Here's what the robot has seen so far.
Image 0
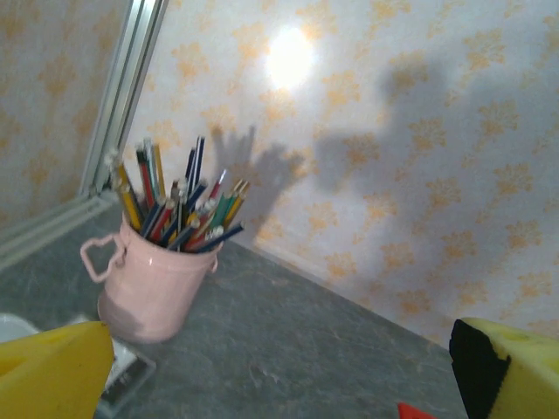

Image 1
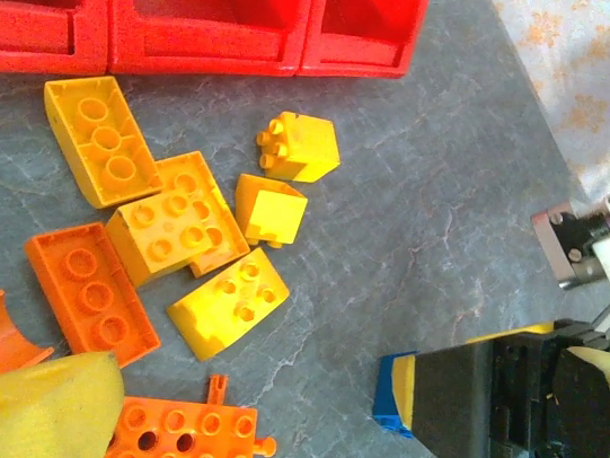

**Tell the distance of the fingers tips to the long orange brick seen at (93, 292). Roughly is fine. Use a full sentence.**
The distance from the fingertips to the long orange brick seen at (93, 292) is 0.14 m.

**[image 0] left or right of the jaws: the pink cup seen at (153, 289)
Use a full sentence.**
Relative to my fingers, the pink cup seen at (153, 289) is on my left.

